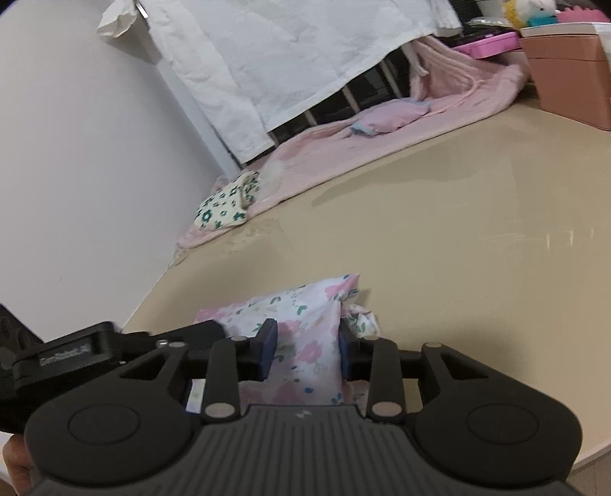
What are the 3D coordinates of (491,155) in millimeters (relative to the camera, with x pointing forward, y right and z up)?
(287, 239, 128)

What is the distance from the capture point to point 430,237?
0.776 ft

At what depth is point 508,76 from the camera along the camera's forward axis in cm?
35.7

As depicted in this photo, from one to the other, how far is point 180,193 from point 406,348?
2.585 ft

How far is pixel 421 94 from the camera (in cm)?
60.7

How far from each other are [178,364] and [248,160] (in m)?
0.789

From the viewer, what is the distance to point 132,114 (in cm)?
66.2

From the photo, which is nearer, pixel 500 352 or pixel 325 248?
pixel 500 352

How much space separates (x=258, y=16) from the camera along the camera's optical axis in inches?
21.72

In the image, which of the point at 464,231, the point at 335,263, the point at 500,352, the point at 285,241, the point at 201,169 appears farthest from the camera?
the point at 201,169

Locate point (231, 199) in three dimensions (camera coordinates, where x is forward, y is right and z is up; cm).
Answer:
(59.7, -15.4, 12.4)

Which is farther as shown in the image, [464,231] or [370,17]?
[370,17]

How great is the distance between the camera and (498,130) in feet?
1.077

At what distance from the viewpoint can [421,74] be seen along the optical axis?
1.863 feet

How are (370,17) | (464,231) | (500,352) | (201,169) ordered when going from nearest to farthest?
(500,352), (464,231), (370,17), (201,169)

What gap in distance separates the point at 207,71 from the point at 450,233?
2.481 feet

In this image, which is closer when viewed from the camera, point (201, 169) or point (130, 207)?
point (130, 207)

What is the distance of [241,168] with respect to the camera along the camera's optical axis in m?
1.002

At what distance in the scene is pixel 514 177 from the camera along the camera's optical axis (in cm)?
23.0

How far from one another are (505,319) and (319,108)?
783 mm

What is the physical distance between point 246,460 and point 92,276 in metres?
0.600

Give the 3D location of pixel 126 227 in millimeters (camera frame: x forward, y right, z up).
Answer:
(578, -416, 68)

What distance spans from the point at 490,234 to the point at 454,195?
82mm
